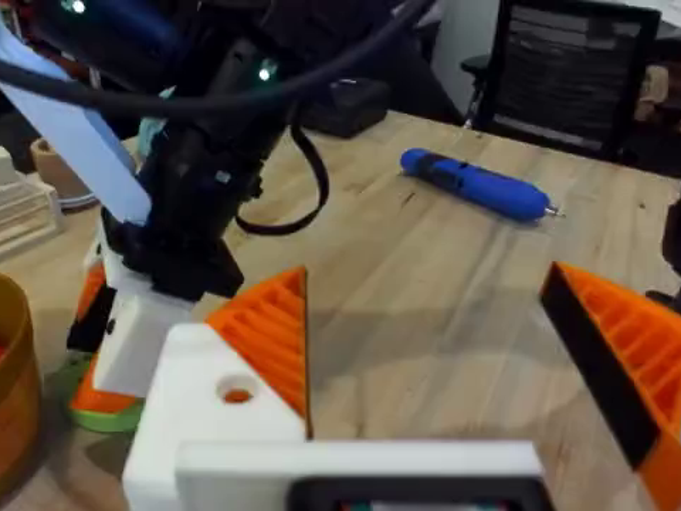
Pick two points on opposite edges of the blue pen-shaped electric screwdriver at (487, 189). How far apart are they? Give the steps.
Real size ≈ 21.3 cm
Edges: (402, 161), (558, 213)
Apparent size = √((558 − 402)² + (213 − 161)²) = 164 px
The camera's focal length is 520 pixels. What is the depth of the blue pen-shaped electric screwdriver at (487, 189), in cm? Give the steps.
Depth = focal length × real size / apparent size = 520 × 21.3 / 164 = 67.5 cm
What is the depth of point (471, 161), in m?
0.80
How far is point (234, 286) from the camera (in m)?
0.28
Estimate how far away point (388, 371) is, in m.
0.41
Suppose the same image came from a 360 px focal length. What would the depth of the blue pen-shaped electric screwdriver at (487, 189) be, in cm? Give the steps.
Depth = focal length × real size / apparent size = 360 × 21.3 / 164 = 46.8 cm
